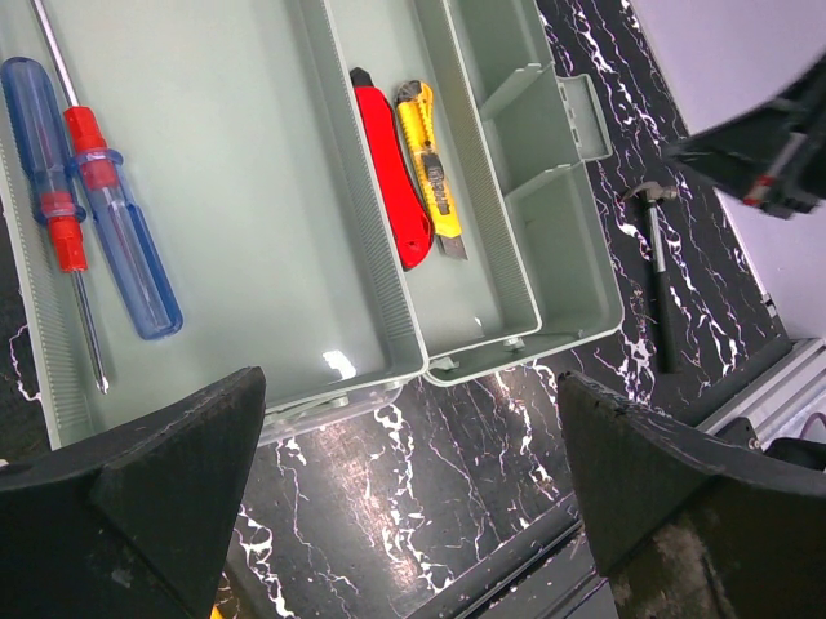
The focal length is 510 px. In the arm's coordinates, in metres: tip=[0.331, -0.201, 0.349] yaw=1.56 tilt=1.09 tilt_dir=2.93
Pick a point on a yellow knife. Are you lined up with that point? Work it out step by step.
Yellow knife: pixel (431, 163)
Where the gripper would land if lowered vertically: (331, 391)
Offset right in the image ≈ 0.089 m
Offset up in the image ≈ 0.179 m
Image right, in the arm's axes = (cos(yaw), sin(yaw)) = (cos(1.56), sin(1.56)) = (0.011, 1.000)
Image up, in the arm's axes = (-sin(yaw), cos(yaw)) = (-1.000, 0.011)
Move = offset right × image right + offset up × image up = 0.089 × (0.011, 1.000) + 0.179 × (-1.000, 0.011) = (-0.178, 0.091) m
New position = tip + move = (0.331, -0.201) + (-0.178, 0.091) = (0.153, -0.110) m
Length of the move = √((-0.178)² + 0.091²) = 0.200 m
Lined up (within 0.02 m)? 0.200 ≥ 0.02, so no
